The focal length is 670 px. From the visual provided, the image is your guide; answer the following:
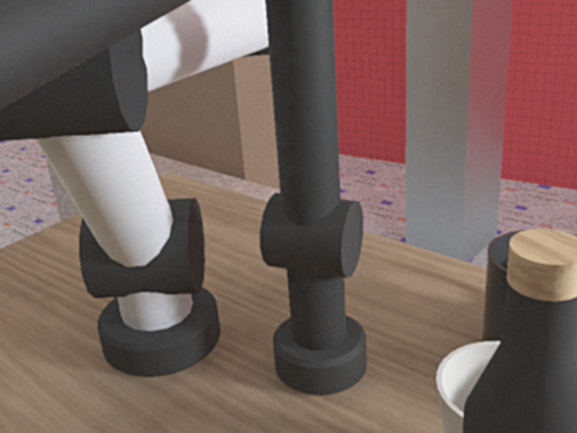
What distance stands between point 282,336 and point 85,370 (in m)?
0.181

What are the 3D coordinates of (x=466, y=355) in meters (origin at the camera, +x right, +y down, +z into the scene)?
(0.115, 0.091, 0.446)

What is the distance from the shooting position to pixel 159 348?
1.849ft

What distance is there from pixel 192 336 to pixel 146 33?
0.266 m

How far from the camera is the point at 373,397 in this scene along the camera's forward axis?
0.542m

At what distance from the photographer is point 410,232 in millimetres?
2473

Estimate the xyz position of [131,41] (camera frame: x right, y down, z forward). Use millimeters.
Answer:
(-93, -104, 394)

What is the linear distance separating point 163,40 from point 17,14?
0.232 m

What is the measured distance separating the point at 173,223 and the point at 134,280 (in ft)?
0.189

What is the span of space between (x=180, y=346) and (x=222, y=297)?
4.72 inches

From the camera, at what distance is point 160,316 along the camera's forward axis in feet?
1.893

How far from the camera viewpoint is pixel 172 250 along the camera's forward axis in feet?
1.765

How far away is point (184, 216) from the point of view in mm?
547

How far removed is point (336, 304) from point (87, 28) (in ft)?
1.101

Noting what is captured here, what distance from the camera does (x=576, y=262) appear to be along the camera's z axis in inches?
10.64

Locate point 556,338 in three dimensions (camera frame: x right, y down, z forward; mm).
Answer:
(111, 50, 285)

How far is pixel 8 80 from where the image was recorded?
0.219 meters

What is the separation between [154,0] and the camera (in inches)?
10.99
